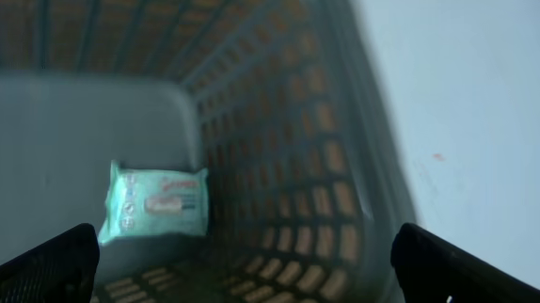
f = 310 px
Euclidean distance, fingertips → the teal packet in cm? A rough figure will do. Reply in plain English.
About 26 cm.
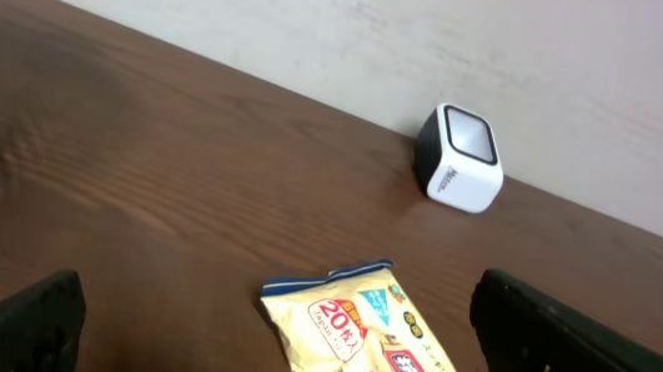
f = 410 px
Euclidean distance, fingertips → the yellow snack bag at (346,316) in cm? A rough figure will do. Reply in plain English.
About 19 cm.
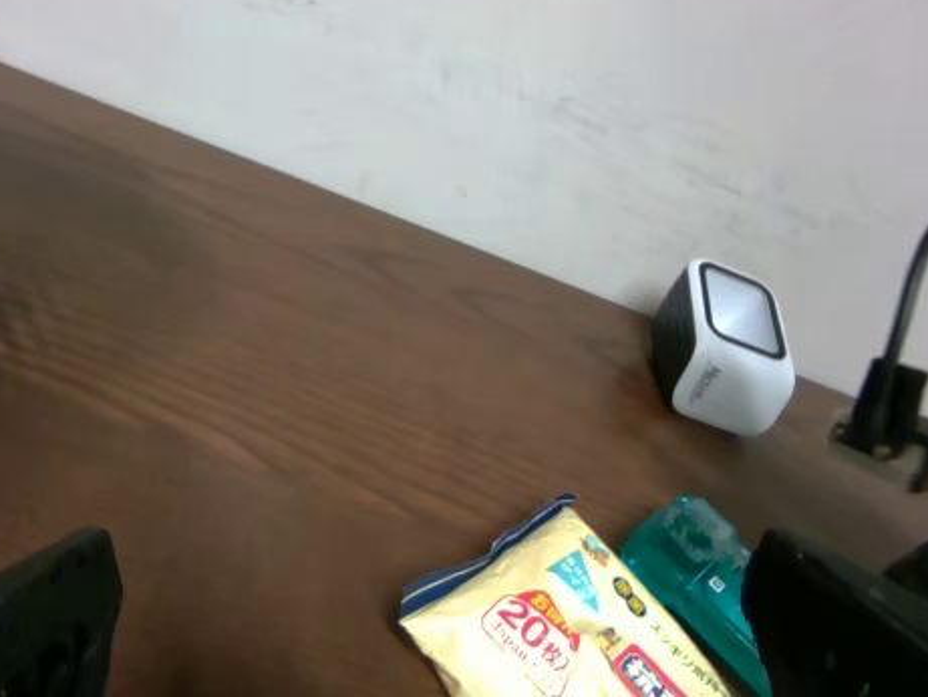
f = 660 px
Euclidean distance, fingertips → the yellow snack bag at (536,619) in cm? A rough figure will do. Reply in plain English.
About 19 cm.
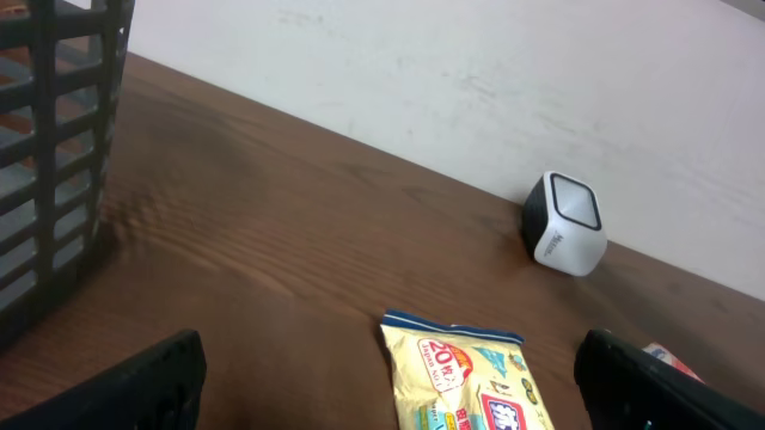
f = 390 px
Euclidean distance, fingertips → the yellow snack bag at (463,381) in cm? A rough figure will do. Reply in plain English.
About 19 cm.
